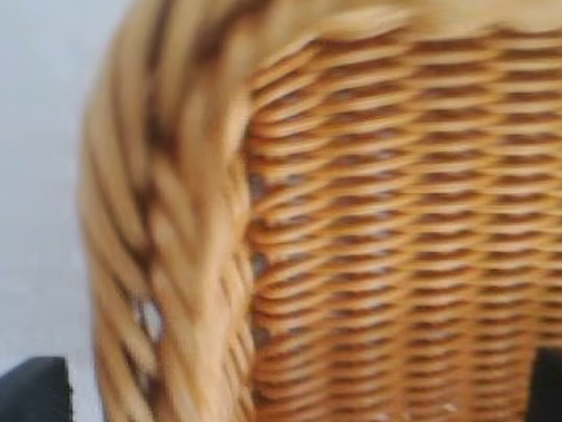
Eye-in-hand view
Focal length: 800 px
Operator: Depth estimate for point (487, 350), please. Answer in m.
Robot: 0.227 m
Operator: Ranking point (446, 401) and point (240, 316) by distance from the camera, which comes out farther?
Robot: Point (446, 401)
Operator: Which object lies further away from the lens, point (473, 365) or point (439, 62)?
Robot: Point (473, 365)
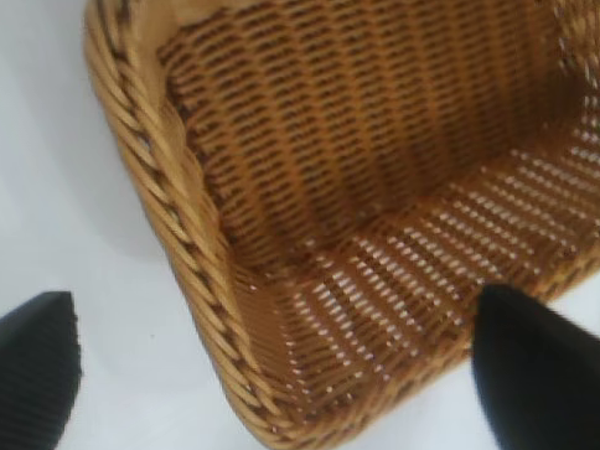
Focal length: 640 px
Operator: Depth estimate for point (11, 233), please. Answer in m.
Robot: 0.267 m
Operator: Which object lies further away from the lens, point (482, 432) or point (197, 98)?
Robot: Point (482, 432)
